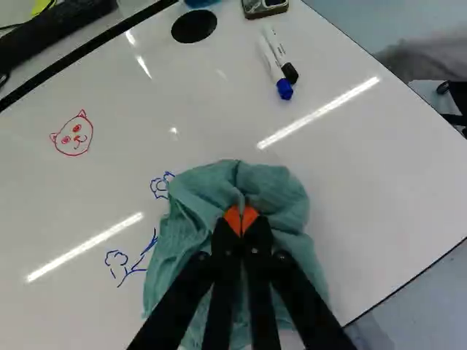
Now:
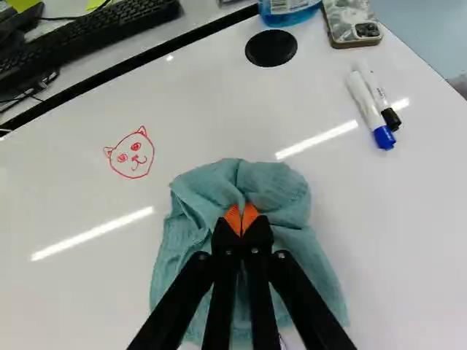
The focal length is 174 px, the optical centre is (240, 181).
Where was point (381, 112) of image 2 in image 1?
[282, 67]
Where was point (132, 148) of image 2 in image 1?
[74, 130]
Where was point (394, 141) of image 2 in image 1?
[291, 90]
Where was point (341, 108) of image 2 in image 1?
[252, 70]
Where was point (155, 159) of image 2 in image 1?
[96, 137]
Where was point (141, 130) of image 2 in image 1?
[82, 114]
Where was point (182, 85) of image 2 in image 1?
[116, 69]
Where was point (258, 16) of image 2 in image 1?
[182, 1]
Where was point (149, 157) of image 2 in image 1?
[88, 135]
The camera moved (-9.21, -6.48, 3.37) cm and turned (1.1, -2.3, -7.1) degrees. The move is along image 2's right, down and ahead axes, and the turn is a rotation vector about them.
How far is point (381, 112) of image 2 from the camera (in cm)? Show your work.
Match in image 1: (282, 67)
Lens distortion: small
With the camera's turn undone = (282, 67) rotated by (-1.1, 2.3, 7.1) degrees = (303, 77)
Parallax in x = 303 - 381 = -78 px
Pixels from centre = 303 - 240 = 63 px
Depth = (focal length · move right - pixels from centre · move ahead) / parallax = (174 · (-9.21) - 63 · 3.37) / (-78) = (-1602.54 - 212.31) / (-78) = -1814.85 / (-78) = 23.3 cm
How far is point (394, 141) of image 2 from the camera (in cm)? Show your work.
Match in image 1: (291, 90)
Lens distortion: small
With the camera's turn undone = (291, 90) rotated by (-1.1, 2.3, 7.1) degrees = (309, 100)
Parallax in x = 309 - 394 = -85 px
Pixels from centre = 309 - 240 = 69 px
Depth = (focal length · move right - pixels from centre · move ahead) / parallax = (174 · (-9.21) - 69 · 3.37) / (-85) = (-1602.54 - 232.53) / (-85) = -1835.07 / (-85) = 21.6 cm
